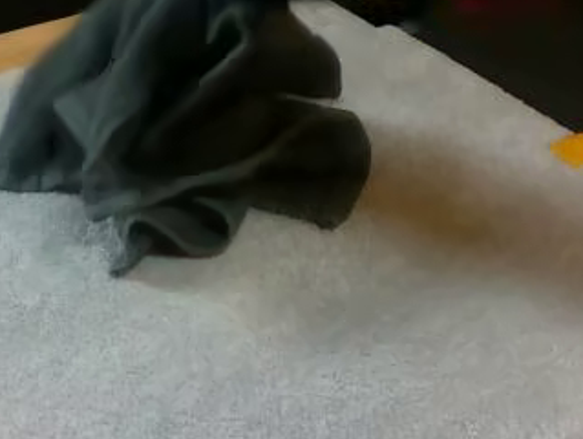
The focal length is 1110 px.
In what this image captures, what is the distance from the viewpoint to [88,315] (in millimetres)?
572

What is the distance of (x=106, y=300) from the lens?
1.908 feet

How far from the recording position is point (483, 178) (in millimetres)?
714

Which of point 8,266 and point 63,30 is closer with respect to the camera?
point 8,266

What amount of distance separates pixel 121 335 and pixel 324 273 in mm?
123

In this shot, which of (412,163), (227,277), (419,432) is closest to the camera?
(419,432)

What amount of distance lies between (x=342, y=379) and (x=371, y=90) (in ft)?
0.95

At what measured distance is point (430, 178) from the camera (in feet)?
2.32

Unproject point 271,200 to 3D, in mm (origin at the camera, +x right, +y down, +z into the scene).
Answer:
(-12, -11, 655)

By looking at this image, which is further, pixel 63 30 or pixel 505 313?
pixel 63 30

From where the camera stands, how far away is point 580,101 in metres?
1.22

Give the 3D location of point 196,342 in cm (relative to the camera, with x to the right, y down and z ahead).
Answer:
(-4.9, 6.3, 56.5)

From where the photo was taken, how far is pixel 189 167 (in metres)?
0.62

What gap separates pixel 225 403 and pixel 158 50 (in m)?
0.19

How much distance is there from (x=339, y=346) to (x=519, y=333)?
10.1cm

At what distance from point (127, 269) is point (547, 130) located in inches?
12.85

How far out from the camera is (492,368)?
1.884ft

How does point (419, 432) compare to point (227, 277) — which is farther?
point (227, 277)

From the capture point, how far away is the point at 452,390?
55.9 cm

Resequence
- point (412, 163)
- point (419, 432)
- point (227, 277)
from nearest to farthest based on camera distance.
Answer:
1. point (419, 432)
2. point (227, 277)
3. point (412, 163)

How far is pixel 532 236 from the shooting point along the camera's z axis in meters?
0.67

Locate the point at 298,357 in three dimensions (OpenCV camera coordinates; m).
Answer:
(0.004, 0.070, 0.565)

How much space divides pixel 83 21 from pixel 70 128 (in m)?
0.07
